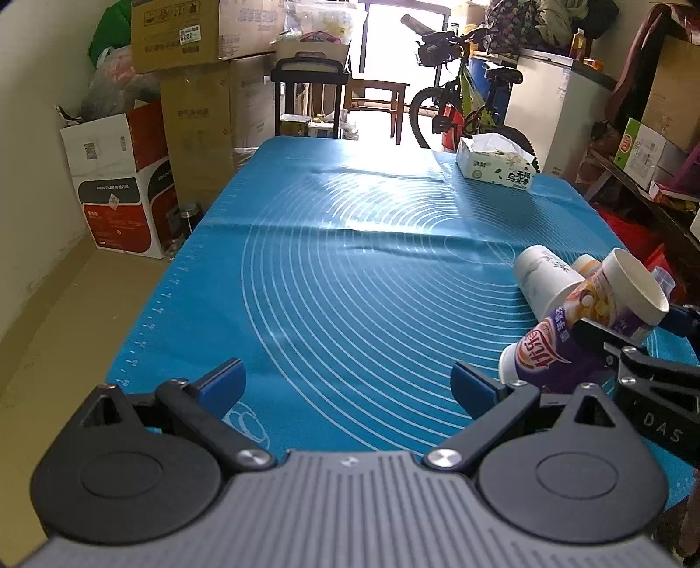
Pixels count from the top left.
Distance from the white cup located at (547,280) to the blue mat located at (350,262)?
19.5cm
Please identify which of the surface at (398,89) and the surface at (433,390) is nearest the camera.
The surface at (433,390)
For the blue mat located at (350,262) and the white cup located at (547,280), which is farther from the camera?
The blue mat
Would you say the surface at (350,425) sits under 10cm away from the camera? (yes/no)
No
I need to know if the surface at (467,69) is closer than 72cm to the camera. (yes/no)
No
In the actual world, the surface at (467,69) is how far from the surface at (350,425)?
152.7cm
what is the distance from camera to the surface at (320,34) minus the distance to the surface at (303,230)
30.7cm
